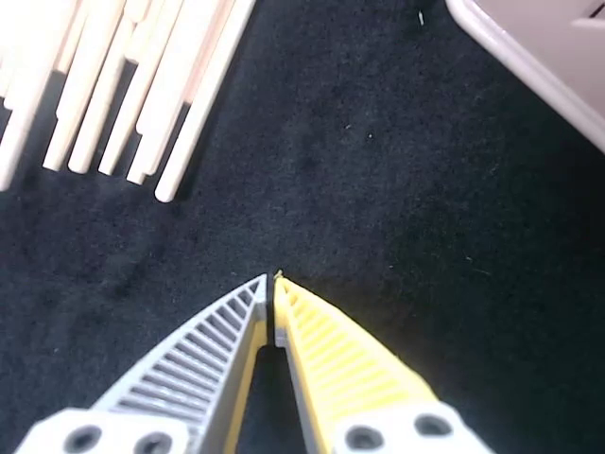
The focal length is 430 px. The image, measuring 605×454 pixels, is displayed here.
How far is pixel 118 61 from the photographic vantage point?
16.3 centimetres

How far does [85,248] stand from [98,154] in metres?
0.036

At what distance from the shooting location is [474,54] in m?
0.146

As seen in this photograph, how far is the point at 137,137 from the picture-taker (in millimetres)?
164

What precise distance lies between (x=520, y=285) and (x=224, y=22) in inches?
5.35

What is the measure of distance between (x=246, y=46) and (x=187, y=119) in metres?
0.033

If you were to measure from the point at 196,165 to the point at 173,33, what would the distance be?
0.159 feet

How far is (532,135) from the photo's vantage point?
0.143 meters

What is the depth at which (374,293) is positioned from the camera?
146 millimetres

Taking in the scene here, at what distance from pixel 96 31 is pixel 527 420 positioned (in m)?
0.204

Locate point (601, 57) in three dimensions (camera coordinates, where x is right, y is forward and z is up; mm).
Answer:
(94, 130, 50)

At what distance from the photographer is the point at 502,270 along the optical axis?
0.469 feet

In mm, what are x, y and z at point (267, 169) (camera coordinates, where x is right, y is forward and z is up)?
(-9, 152, 18)

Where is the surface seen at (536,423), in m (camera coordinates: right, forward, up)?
(0.080, 0.140, -0.066)

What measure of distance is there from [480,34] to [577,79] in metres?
0.034

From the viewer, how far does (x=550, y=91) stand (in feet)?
0.467

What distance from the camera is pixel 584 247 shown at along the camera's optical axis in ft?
0.459

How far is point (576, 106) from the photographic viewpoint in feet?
0.463
